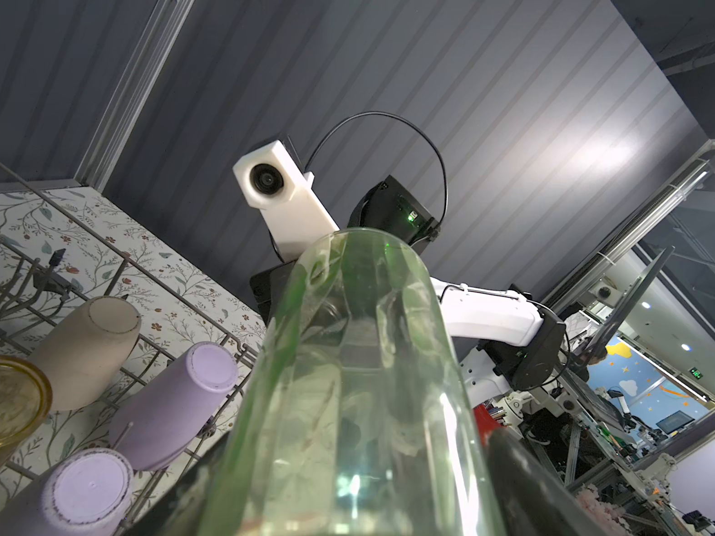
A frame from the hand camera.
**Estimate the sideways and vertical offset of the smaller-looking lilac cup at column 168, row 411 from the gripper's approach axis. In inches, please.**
Move 7.8 in left and 6.8 in down.

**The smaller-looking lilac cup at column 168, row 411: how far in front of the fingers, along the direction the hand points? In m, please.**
Still 0.163 m.

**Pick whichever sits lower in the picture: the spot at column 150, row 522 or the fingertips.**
In the picture, the spot at column 150, row 522 appears lower than the fingertips.

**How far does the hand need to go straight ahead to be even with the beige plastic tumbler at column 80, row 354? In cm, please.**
About 17.8 cm, forward only.

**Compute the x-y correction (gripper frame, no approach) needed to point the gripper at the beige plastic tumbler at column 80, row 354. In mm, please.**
You'd move 278 mm left and 116 mm down.

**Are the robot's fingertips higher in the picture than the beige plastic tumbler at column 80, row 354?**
No.

